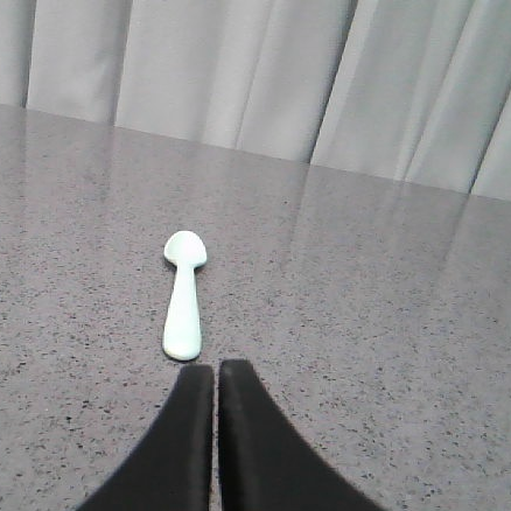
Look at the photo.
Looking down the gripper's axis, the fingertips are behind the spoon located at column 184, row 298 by 9.0 inches.
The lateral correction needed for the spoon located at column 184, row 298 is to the left.
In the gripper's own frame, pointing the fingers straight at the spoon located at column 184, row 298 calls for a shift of 0.5 inches left and 3.4 inches down.
